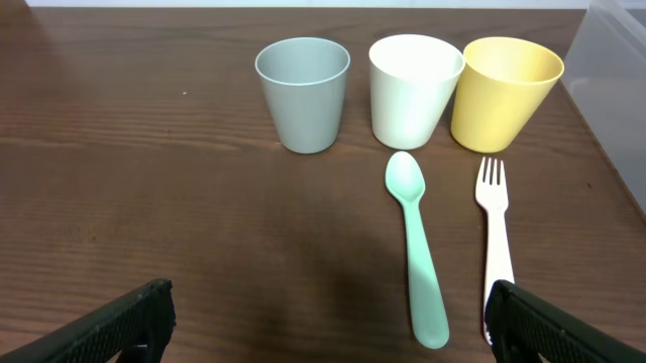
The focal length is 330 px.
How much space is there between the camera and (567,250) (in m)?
0.24

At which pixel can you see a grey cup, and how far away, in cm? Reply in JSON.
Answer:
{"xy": [302, 93], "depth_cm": 24.8}

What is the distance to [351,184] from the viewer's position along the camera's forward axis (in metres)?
0.29

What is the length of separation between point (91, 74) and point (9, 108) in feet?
0.31

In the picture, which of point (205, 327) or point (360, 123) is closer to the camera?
point (205, 327)

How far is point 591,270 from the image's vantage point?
232 millimetres

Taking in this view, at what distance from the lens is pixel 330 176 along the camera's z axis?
0.29m

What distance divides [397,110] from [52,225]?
0.30 metres

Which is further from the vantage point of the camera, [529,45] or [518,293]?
[529,45]

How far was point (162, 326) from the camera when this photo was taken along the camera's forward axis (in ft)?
0.29

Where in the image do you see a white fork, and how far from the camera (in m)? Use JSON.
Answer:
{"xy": [494, 237], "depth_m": 0.244}

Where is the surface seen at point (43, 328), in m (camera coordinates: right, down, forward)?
(-0.182, 0.095, 0.210)

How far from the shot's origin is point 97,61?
439mm

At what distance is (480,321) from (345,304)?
3.45 inches

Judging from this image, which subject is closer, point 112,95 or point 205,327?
point 205,327

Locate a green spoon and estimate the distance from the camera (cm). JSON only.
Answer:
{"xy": [419, 251], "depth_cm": 23.4}

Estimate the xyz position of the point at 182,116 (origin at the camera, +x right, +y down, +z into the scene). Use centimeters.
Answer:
(-15.6, -7.2, 35.6)

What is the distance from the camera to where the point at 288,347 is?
0.660 feet

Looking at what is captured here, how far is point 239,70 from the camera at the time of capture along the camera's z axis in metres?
0.42
